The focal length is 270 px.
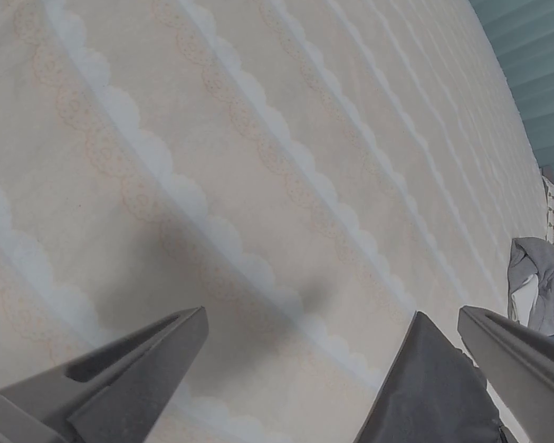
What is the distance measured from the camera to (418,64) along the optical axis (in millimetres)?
297

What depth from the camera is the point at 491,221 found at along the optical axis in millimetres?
390

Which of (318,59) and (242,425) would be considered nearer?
(242,425)

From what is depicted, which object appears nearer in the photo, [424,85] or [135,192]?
[135,192]

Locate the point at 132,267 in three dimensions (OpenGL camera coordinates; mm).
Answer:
(-70, -23, -128)

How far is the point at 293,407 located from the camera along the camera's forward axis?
0.165m

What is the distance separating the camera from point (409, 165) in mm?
255

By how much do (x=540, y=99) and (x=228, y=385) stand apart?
1717 mm

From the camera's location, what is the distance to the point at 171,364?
8.1 cm

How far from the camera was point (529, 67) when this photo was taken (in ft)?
2.794

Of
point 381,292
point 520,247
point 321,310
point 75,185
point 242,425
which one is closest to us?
point 75,185

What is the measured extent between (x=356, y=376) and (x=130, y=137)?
0.723ft

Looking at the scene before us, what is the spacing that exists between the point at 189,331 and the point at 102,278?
0.060 m

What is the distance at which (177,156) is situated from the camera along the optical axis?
14.3 centimetres

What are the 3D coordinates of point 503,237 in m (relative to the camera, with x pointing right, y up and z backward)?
(0.436, -0.047, -0.425)

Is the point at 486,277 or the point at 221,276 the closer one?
the point at 221,276

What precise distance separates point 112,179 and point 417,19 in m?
0.471

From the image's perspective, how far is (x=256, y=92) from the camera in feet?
0.559

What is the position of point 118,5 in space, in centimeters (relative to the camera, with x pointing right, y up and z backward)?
(-10.0, 12.0, -12.3)

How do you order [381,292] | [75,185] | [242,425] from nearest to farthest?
[75,185], [242,425], [381,292]

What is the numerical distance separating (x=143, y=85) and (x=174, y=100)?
19mm

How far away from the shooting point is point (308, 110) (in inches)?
7.55

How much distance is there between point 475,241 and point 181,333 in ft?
1.326
